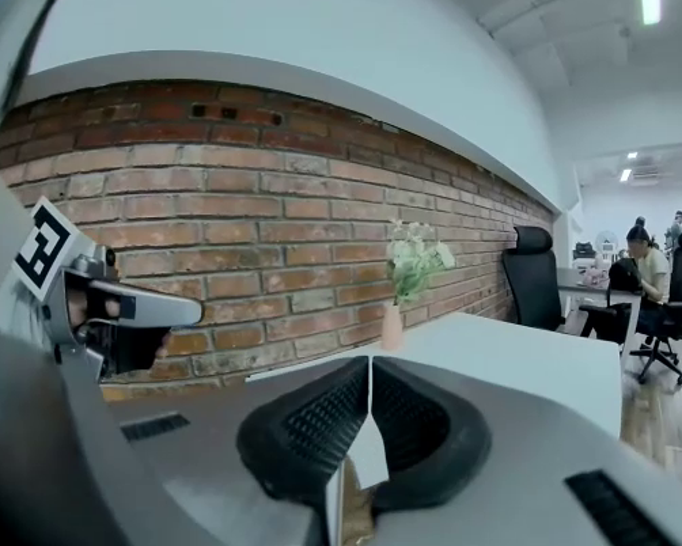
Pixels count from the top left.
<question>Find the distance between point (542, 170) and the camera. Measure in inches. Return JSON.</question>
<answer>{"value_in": 40.1}</answer>
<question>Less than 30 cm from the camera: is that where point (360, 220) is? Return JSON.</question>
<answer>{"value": false}</answer>
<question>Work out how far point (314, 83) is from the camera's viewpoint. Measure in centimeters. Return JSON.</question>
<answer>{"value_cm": 36.0}</answer>
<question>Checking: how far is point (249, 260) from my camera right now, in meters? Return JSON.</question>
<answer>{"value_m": 0.453}</answer>
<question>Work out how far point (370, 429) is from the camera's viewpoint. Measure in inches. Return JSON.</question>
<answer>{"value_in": 11.7}</answer>
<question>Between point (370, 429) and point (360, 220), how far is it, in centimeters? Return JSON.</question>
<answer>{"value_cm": 48.4}</answer>
